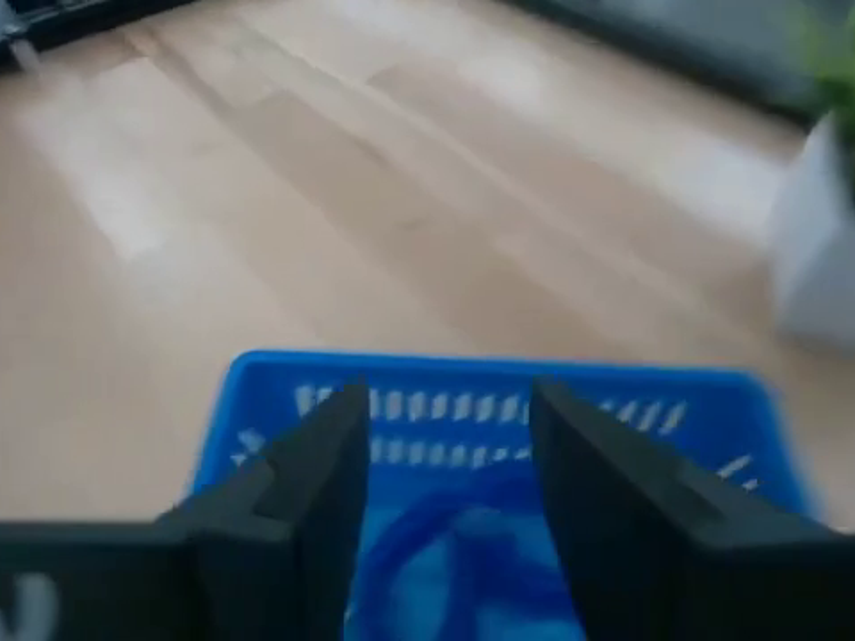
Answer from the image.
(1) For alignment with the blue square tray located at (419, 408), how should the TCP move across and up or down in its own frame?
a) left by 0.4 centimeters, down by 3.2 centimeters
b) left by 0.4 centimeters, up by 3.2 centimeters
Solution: a
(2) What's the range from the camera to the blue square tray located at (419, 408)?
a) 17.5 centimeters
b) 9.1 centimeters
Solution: a
